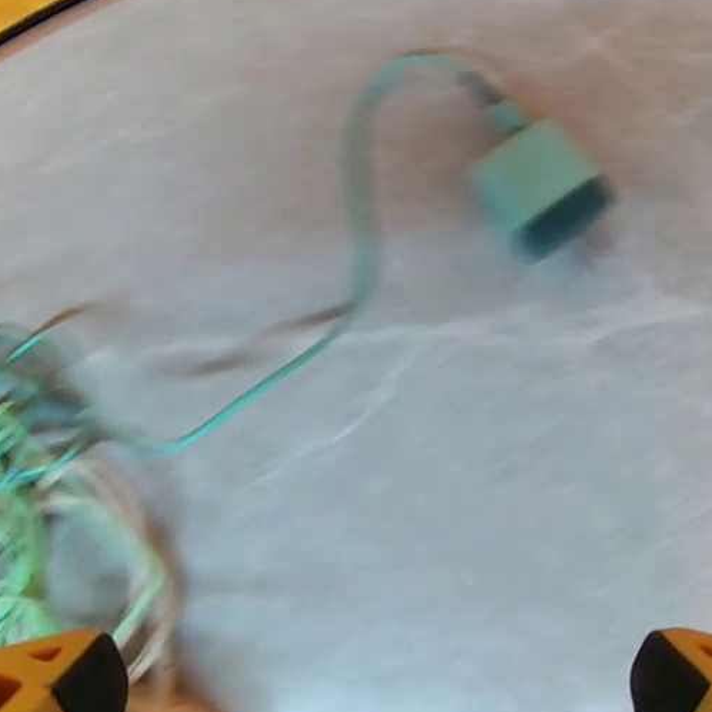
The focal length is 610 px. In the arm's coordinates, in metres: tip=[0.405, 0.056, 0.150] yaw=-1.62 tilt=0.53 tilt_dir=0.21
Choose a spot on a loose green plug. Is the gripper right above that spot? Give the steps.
Loose green plug: at (537, 186)
Where the gripper would land: (443, 489)
Gap right in the image ≈ 0.038 m
Gap up in the image ≈ 0.118 m
Image right, in the arm's axes = (cos(yaw), sin(yaw)) = (cos(-1.62), sin(-1.62)) = (-0.049, -0.999)
Image up, in the arm's axes = (-sin(yaw), cos(yaw)) = (0.999, -0.049)
Move = gap right * image right + gap up * image up = 0.038 * (-0.049, -0.999) + 0.118 * (0.999, -0.049) = (0.116, -0.044) m
Target = tip + move = (0.405, 0.056) + (0.116, -0.044) = (0.521, 0.012) m
Length of the move = sqrt(0.116^2 + (-0.044)^2) = 0.124 m
Lined up (within 0.02 m)? 0.124 >= 0.02, so no
